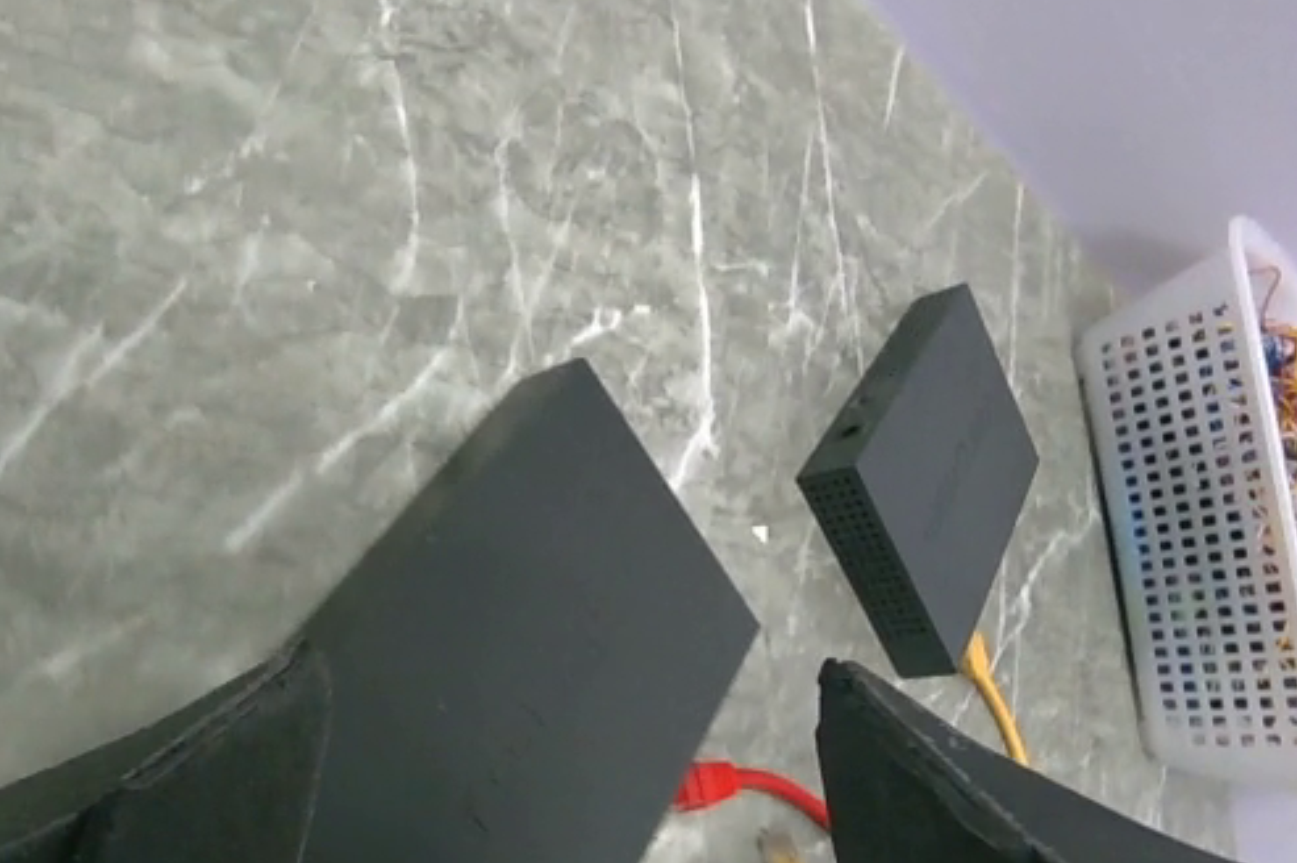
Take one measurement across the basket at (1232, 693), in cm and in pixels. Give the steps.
True span ≈ 29.2 cm
Edges: (1186, 273), (1272, 787)
Span in pixels = √((1272 − 1186)² + (787 − 273)²) = 521 px
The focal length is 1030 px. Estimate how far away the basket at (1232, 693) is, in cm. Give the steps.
Depth = focal length × true span ÷ span in pixels = 1030 × 29.2 ÷ 521 = 57.7 cm
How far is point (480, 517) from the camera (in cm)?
23.4
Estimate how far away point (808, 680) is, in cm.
36.9
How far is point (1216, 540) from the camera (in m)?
0.578
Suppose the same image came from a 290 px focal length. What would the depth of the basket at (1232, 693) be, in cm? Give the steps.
Depth = focal length × true span ÷ span in pixels = 290 × 29.2 ÷ 521 = 16.3 cm
